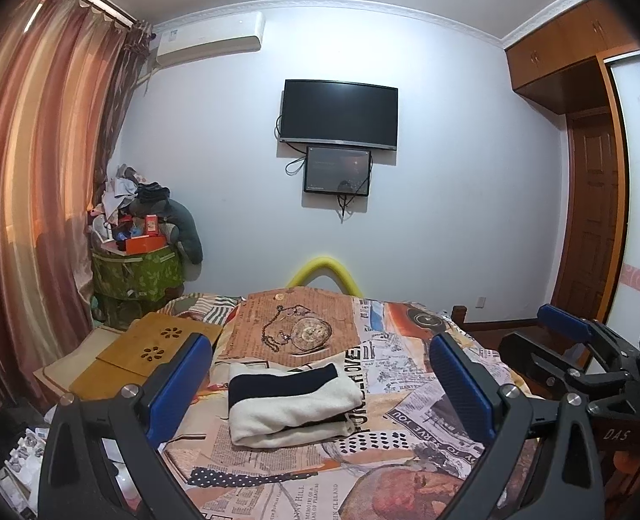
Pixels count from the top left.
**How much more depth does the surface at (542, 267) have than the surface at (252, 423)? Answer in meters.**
about 1.39 metres

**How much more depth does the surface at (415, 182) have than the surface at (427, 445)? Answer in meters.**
about 1.26 metres

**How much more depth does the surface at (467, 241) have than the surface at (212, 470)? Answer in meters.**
about 1.40 metres

